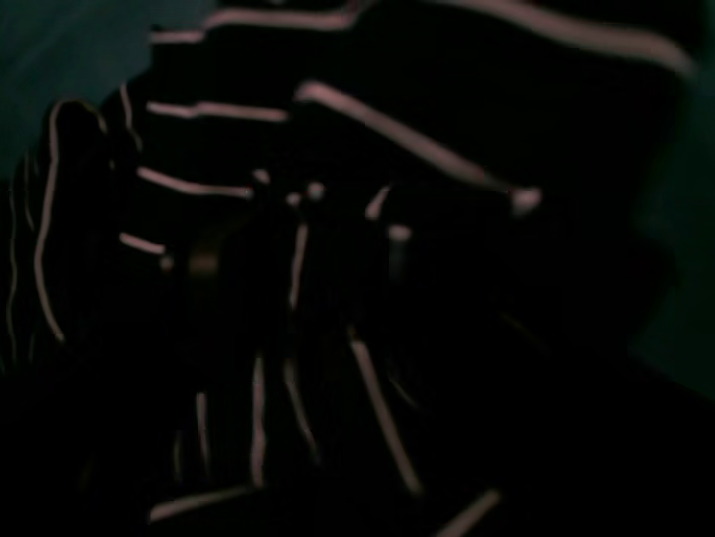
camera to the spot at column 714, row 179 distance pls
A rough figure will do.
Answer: 8 cm
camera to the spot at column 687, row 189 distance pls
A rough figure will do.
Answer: 8 cm
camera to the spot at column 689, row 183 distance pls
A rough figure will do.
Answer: 8 cm
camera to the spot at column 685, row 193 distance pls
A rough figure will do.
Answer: 8 cm
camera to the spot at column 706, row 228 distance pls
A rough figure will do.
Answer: 8 cm
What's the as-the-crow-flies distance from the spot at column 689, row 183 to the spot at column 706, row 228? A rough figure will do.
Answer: 1 cm
